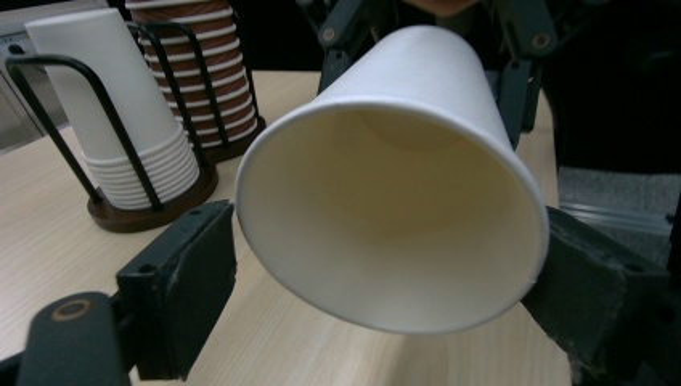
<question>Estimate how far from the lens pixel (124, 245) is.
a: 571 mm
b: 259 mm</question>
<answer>b</answer>
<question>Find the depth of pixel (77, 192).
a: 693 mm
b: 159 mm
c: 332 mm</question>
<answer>c</answer>
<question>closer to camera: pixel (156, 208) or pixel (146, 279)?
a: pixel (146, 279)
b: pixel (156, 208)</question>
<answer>a</answer>
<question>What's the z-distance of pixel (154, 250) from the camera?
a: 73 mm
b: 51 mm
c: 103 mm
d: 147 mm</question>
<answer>a</answer>
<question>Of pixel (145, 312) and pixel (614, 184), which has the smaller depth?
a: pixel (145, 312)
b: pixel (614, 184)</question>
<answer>a</answer>
